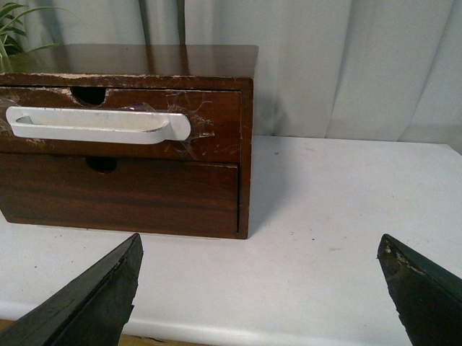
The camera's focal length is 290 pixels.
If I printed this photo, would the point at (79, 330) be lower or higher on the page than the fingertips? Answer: lower
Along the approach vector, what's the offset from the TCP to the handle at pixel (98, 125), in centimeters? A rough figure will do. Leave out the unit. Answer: 21
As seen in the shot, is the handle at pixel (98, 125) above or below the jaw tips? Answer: above
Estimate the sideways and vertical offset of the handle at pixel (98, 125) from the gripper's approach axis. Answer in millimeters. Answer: left: 147, down: 33
